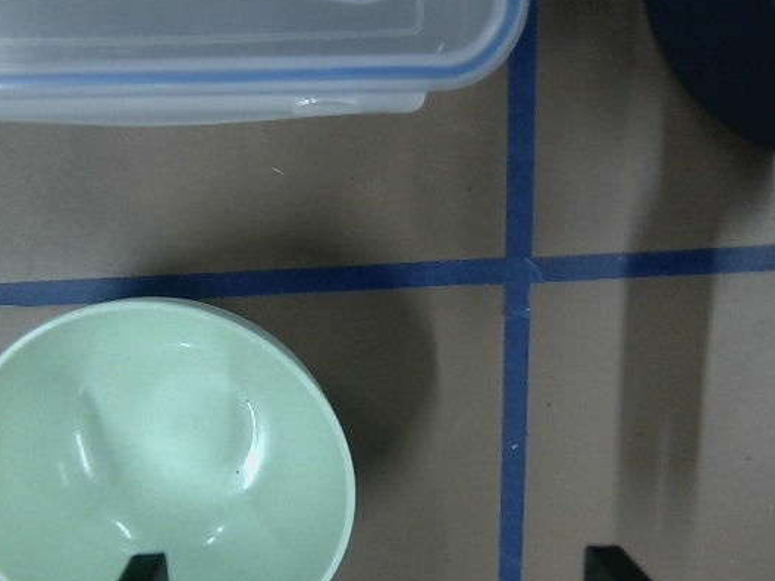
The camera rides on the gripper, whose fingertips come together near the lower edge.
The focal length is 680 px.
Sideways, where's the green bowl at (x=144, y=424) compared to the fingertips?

Left: 3.3 in.

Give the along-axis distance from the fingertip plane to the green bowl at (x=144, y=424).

4.7 in.

